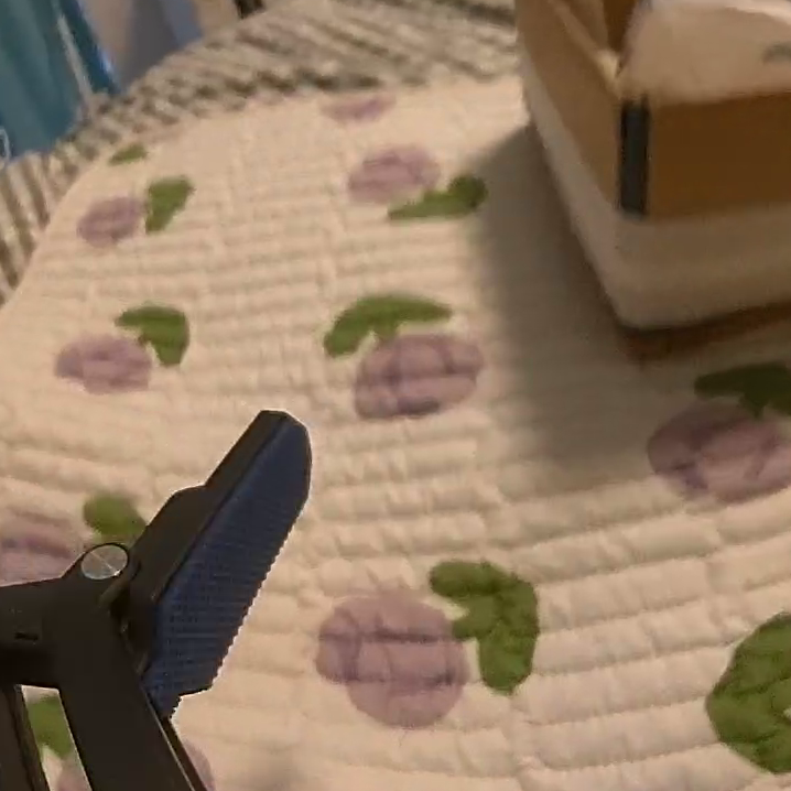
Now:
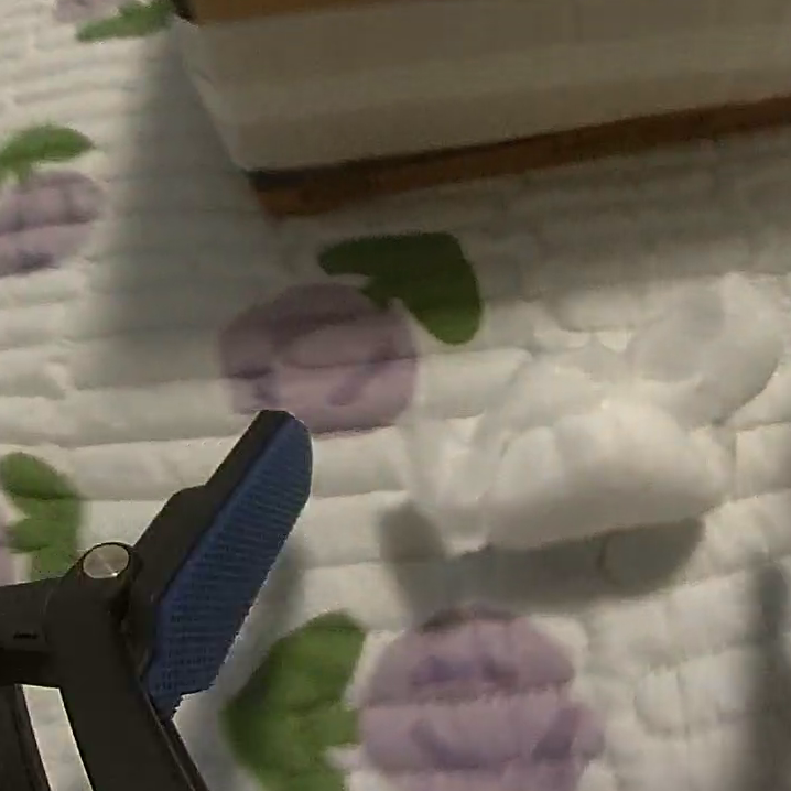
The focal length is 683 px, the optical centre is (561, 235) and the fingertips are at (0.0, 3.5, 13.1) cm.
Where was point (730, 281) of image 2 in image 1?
out of view
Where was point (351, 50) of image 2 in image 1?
[738, 239]
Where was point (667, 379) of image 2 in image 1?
out of view
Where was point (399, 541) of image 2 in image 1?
out of view
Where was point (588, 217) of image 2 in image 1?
out of view
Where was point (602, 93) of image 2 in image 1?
out of view
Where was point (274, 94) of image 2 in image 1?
[682, 272]
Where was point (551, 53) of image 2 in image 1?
out of view
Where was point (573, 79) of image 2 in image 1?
out of view
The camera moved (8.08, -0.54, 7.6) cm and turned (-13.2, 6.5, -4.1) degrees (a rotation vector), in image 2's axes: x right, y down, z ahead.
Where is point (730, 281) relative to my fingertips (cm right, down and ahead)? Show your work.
Same point in image 1: out of view, so can't triangulate
Estimated depth: about 12.9 cm
Right of the camera = (x - centre x) * depth / focal length = (730 - 561) * 12.9 / 683 = 3.2 cm
Down from the camera = (y - centre y) * depth / focal length = (281 - 235) * 12.9 / 683 = 0.9 cm
Offset = (right, down, depth) - fingertips = (3.2, 0.9, 12.9) - (0.0, 3.5, 13.1) = (3.2, -2.6, -0.2) cm
If I closed now, would that point be between the fingertips? no
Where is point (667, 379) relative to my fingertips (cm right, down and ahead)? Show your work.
Same point in image 1: out of view, so can't triangulate
Estimated depth: about 11.9 cm
Right of the camera = (x - centre x) * depth / focal length = (667 - 561) * 11.9 / 683 = 1.8 cm
Down from the camera = (y - centre y) * depth / focal length = (379 - 235) * 11.9 / 683 = 2.5 cm
Offset = (right, down, depth) - fingertips = (1.8, 2.5, 11.9) - (0.0, 3.5, 13.1) = (1.8, -1.0, -1.2) cm
If I closed now, would that point be between the fingertips? maybe
